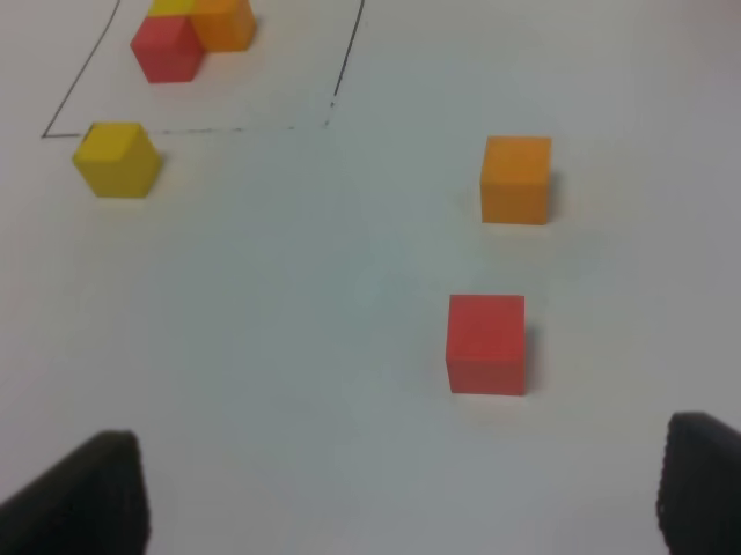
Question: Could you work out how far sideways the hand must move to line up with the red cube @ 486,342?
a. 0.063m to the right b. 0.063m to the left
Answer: a

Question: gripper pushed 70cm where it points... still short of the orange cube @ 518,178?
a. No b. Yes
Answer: a

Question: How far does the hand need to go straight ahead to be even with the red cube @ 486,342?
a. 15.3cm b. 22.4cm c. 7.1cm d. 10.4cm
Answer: b

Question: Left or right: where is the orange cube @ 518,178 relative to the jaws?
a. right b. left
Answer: a

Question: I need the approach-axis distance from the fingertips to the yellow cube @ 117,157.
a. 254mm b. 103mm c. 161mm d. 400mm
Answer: d

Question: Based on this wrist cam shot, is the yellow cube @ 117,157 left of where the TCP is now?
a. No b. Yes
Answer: b

